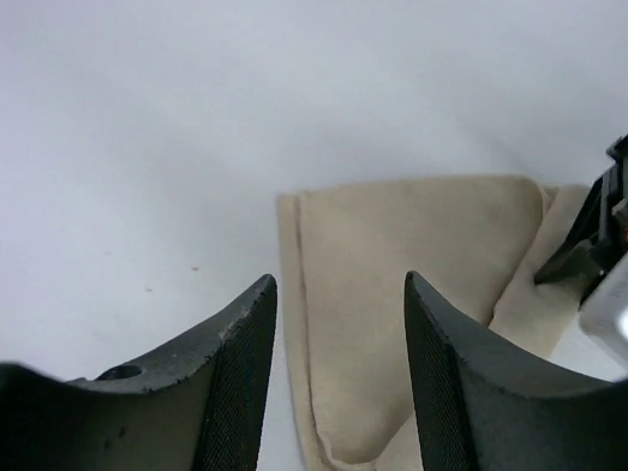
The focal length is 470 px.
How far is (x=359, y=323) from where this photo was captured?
0.929ft

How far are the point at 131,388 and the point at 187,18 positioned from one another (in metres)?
0.359

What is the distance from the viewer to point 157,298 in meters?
0.280

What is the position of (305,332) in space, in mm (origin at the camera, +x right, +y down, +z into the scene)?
(-5, 57, 280)

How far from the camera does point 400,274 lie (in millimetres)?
297

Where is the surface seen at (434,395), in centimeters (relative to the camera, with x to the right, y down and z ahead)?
(2.7, 3.6, 10.4)

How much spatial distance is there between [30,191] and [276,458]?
8.57 inches

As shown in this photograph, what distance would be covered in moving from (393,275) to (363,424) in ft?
0.294

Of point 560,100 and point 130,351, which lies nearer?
point 130,351

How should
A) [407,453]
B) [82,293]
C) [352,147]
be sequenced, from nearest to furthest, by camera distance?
[407,453] < [82,293] < [352,147]

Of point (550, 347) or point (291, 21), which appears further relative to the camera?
point (291, 21)

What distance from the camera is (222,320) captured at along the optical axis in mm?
109

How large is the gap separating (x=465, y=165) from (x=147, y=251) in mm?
222

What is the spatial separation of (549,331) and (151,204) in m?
0.263

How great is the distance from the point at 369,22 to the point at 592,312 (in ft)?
1.024

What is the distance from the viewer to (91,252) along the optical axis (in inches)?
11.29

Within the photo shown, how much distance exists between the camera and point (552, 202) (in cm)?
32.5

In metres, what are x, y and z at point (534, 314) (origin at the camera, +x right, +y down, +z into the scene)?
(0.140, 0.050, 0.291)

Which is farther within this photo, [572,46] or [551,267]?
[572,46]

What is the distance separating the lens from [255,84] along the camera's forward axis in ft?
1.132

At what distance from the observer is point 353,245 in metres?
0.302

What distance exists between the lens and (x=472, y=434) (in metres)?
0.074

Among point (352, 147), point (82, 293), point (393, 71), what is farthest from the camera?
point (393, 71)
